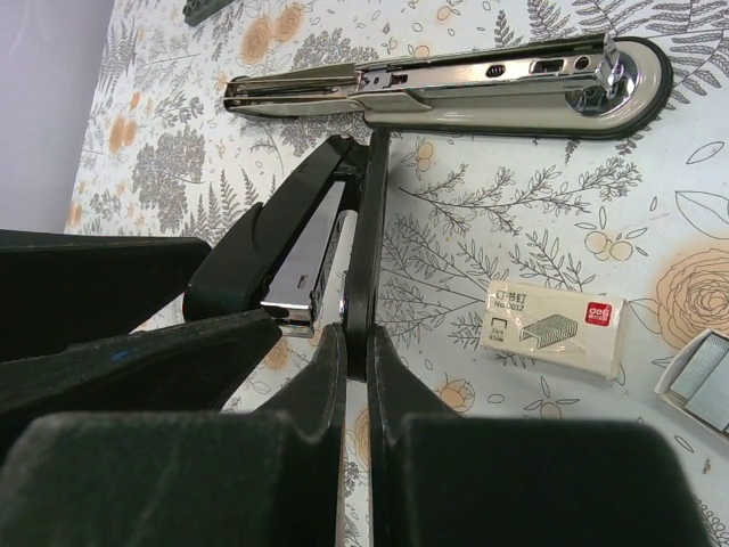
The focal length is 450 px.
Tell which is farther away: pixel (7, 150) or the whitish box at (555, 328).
Pixel (7, 150).
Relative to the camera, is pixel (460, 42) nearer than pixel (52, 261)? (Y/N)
N.
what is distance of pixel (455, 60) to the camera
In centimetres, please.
21.2 centimetres.
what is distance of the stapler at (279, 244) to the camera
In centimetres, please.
16.1 centimetres.
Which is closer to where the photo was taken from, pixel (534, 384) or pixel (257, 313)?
Pixel (257, 313).
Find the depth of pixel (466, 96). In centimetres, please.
21.7 centimetres.
